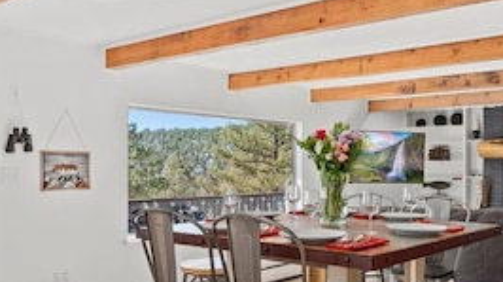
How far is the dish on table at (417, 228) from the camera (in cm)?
242.6
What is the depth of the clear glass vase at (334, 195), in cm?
259.6
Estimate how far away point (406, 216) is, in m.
3.12
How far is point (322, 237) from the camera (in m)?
2.20
